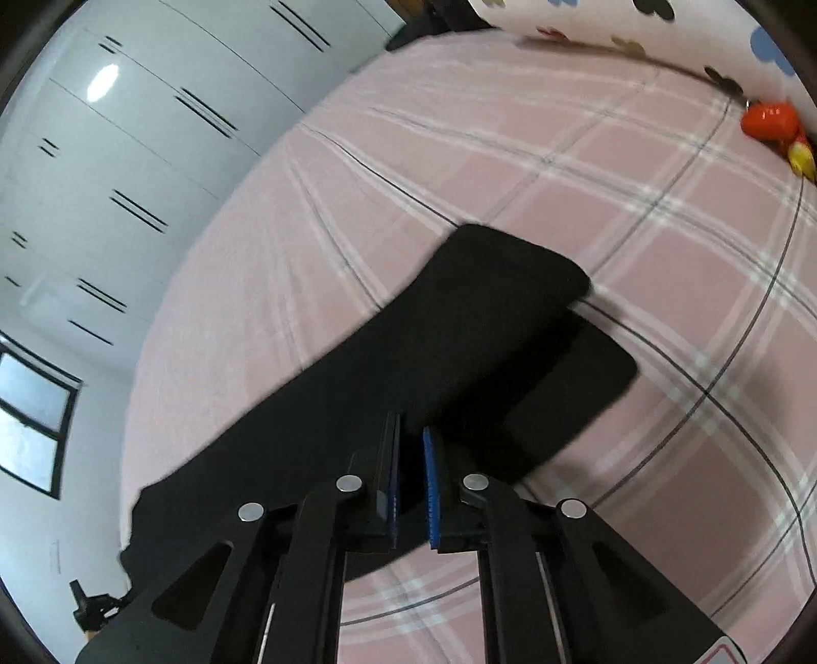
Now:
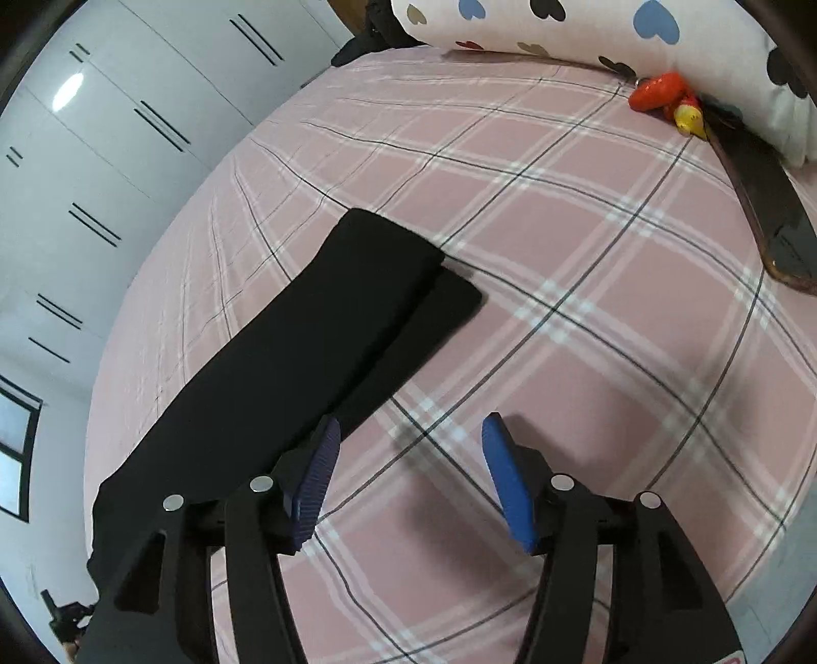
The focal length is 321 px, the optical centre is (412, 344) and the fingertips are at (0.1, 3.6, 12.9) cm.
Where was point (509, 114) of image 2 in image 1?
[625, 122]
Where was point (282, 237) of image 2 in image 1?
[357, 243]
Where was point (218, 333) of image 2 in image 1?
[281, 353]
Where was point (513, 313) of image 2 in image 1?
[666, 392]
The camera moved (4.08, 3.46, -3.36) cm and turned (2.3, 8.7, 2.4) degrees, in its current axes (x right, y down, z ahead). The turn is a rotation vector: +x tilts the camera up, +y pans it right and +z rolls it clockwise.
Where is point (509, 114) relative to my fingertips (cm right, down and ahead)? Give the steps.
Same point in image 1: (625, 122)
Lens distortion: too large to triangulate
Depth ≈ 21.8 cm
Right of the camera ≈ 8.6 cm
Down from the camera ≈ -20.3 cm
Offset = (right, down, depth) − fingertips = (8.6, -20.3, 21.8) − (0.1, 3.6, 12.9) = (8.5, -23.9, 8.9) cm
If I closed now, would that point be between the fingertips? no
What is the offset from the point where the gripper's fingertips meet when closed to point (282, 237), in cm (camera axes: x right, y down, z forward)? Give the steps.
Same point in image 1: (357, 243)
Lens distortion: too large to triangulate
Depth ≈ 29.1 cm
Right of the camera ≈ -13.1 cm
Down from the camera ≈ -10.8 cm
Offset = (right, down, depth) − fingertips = (-13.1, -10.8, 29.1) − (0.1, 3.6, 12.9) = (-13.2, -14.4, 16.2) cm
If I closed now, would that point be between the fingertips? no
